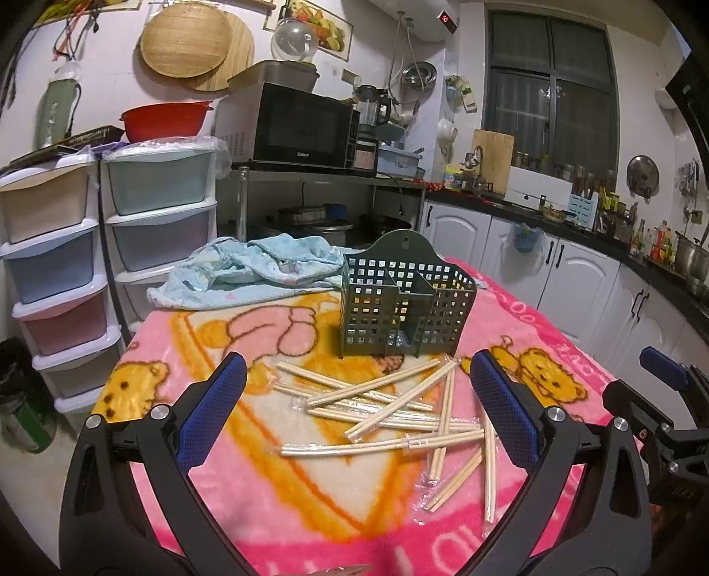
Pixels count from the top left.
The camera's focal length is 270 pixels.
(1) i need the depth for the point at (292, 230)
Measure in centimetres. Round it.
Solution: 109 centimetres, roughly.
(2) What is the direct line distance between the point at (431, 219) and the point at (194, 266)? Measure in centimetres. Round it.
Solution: Best guess: 140 centimetres.
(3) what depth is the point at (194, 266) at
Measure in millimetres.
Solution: Roughly 502 millimetres from the viewpoint.
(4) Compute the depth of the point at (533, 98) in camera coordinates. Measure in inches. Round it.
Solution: That's 57 inches.
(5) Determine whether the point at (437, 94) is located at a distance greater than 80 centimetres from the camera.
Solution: Yes
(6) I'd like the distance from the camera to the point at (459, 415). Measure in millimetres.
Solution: The depth is 273 millimetres.
